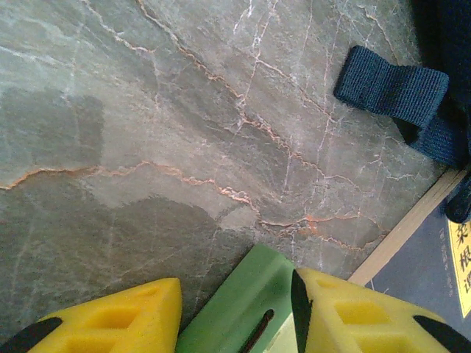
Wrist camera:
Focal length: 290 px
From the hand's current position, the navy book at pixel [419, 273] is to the right.
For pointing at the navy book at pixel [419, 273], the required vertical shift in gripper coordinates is down.
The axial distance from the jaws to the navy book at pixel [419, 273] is 2.3 inches.
